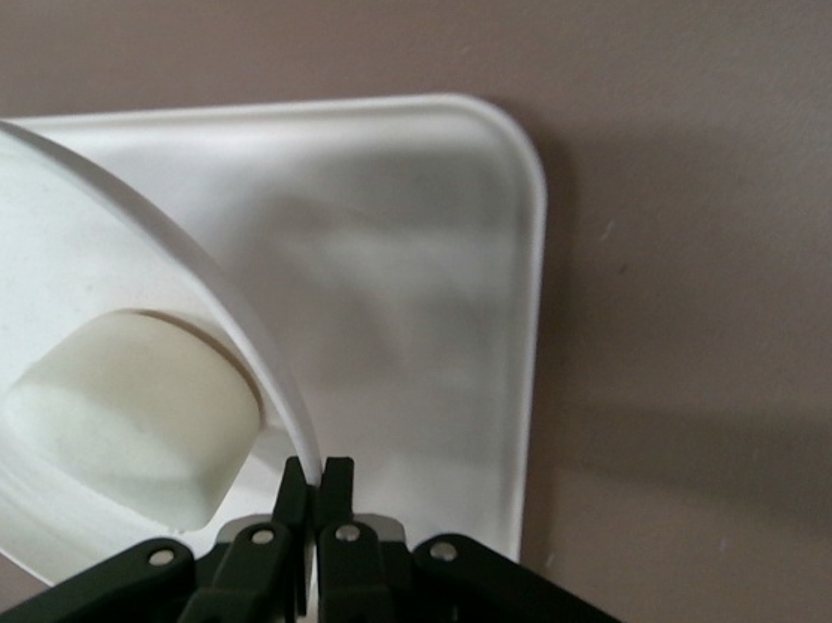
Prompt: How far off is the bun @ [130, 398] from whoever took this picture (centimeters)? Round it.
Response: 15 centimeters

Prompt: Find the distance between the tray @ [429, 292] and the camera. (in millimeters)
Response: 207 millimeters

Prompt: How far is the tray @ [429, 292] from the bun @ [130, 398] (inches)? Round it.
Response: 4 inches

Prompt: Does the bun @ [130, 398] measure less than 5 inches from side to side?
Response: yes

